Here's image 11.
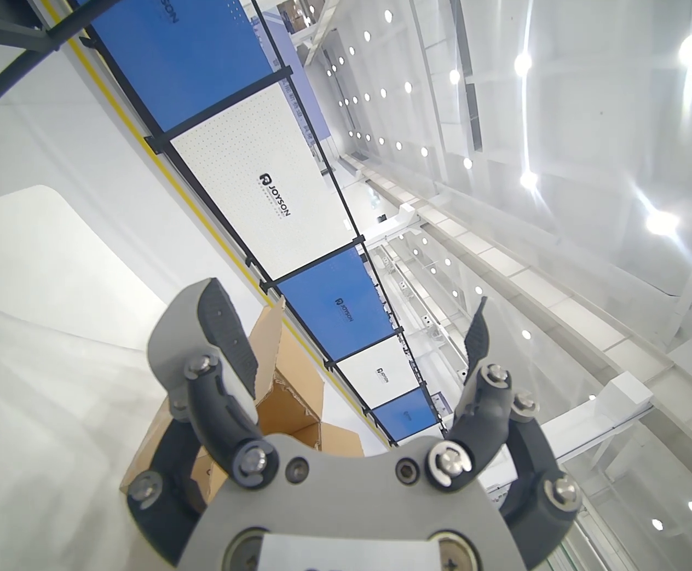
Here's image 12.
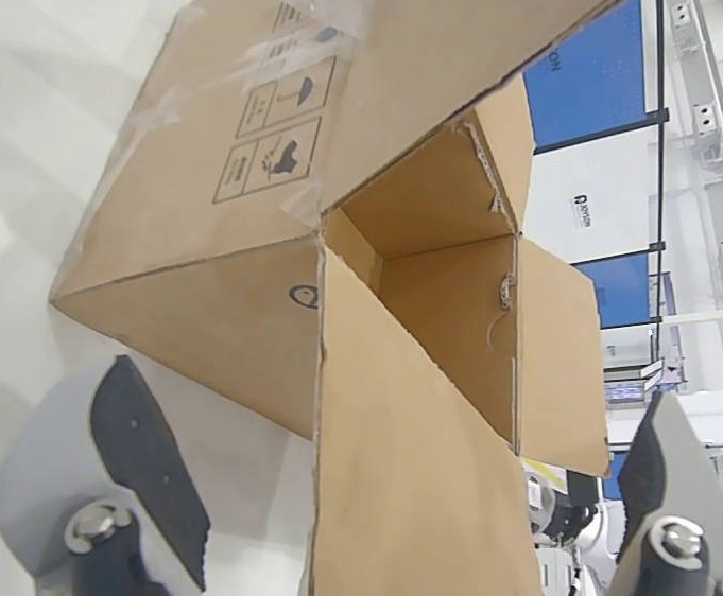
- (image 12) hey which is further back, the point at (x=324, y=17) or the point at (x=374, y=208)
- the point at (x=374, y=208)
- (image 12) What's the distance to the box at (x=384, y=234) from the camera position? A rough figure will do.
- approximately 0.5 m
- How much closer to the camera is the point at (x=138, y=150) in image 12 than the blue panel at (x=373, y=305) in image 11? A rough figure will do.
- 2.9 m
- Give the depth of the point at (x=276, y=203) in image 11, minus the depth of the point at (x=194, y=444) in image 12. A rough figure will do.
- 2.0 m
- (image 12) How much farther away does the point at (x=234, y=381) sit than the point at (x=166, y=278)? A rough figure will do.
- approximately 0.1 m
